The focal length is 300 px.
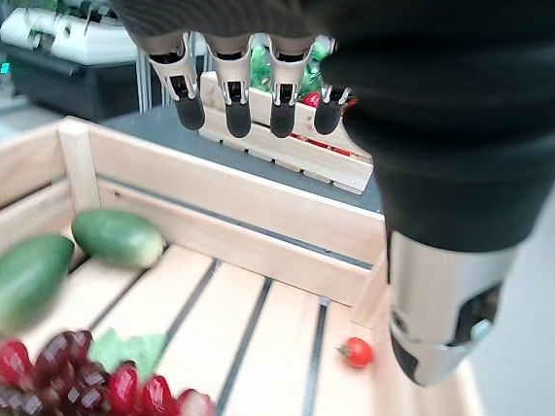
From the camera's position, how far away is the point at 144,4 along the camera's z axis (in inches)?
2.83

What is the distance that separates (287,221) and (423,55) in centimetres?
30.2

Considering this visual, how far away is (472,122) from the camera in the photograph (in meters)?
0.052

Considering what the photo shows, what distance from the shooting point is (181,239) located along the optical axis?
401 mm

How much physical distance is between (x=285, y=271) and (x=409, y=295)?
11.85 inches

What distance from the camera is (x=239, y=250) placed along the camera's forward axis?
1.248 ft

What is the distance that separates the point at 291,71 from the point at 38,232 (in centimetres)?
36.2

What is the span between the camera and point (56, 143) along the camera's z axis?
0.357 m

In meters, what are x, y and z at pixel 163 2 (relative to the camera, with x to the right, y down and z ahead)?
(-0.025, -0.045, 0.070)

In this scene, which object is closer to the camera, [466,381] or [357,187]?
[466,381]

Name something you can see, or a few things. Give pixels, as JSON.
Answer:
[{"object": "small red cherry tomato", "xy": [356, 350]}]

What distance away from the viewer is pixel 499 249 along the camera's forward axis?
64mm

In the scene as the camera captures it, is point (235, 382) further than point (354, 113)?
Yes

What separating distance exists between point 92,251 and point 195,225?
0.120m

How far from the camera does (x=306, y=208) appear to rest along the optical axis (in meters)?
0.333

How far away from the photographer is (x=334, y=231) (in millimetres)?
335

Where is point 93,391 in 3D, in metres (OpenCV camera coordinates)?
(-0.120, 0.120, 0.192)

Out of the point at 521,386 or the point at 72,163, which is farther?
the point at 72,163
